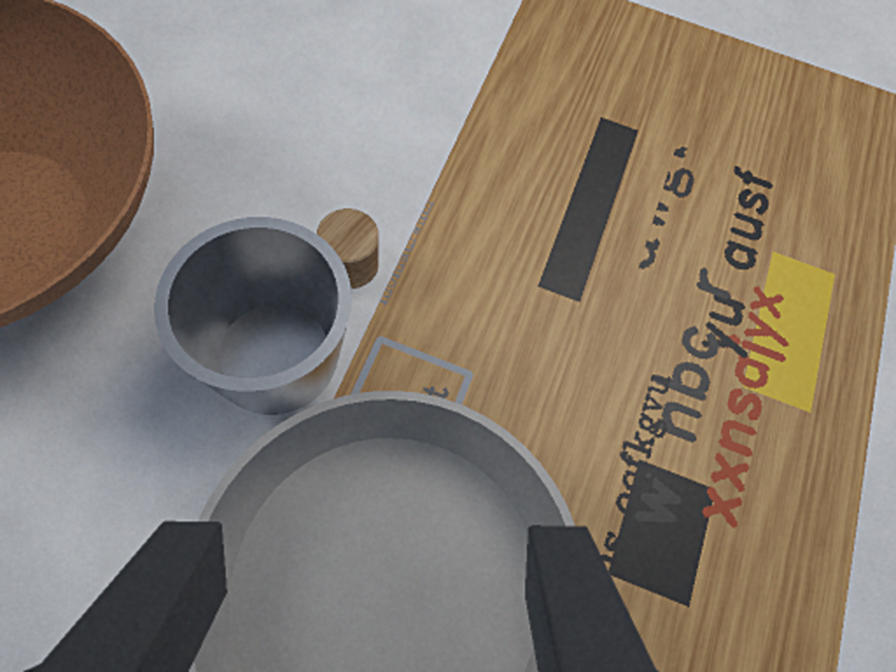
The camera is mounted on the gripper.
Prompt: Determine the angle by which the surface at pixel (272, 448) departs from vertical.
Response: 10 degrees

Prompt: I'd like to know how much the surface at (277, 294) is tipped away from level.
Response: 81 degrees

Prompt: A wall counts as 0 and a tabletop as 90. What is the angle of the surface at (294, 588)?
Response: 90 degrees

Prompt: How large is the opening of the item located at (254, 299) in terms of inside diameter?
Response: 60 mm

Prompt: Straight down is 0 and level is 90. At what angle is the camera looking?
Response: 23 degrees

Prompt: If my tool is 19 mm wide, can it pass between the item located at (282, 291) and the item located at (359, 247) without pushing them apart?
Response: no

